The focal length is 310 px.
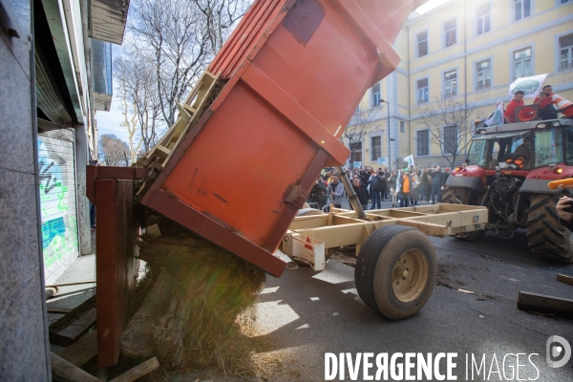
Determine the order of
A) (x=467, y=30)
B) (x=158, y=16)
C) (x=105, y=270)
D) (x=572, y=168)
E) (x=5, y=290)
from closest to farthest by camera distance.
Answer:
1. (x=5, y=290)
2. (x=105, y=270)
3. (x=572, y=168)
4. (x=158, y=16)
5. (x=467, y=30)

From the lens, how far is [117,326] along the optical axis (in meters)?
2.15

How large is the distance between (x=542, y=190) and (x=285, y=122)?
5.51m

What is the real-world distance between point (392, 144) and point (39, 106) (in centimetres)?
2731

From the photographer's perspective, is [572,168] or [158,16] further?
[158,16]

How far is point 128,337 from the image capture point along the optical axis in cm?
229

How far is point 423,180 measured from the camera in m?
16.1

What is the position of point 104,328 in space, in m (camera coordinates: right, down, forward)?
(-1.22, 0.92, 2.07)

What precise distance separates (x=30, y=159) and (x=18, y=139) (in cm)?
12

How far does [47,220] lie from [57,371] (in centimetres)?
410

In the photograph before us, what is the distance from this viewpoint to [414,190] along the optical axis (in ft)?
48.6

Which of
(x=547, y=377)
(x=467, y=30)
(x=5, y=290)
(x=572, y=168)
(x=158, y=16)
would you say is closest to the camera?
(x=5, y=290)

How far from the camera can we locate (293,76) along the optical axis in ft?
8.77

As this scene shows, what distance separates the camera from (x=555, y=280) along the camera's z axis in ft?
15.9

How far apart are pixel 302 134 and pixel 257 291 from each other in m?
1.54

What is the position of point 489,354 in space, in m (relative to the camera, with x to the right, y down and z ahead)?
(1.92, 1.55, 2.92)

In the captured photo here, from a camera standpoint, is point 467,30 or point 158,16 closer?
point 158,16

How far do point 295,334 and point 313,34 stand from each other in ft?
9.80

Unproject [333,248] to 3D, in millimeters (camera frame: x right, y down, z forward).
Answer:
(644, 787, 4211)

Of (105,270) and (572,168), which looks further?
(572,168)

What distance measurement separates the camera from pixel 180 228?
2.67 meters

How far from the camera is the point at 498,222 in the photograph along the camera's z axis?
6.64 m

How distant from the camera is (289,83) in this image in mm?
2658
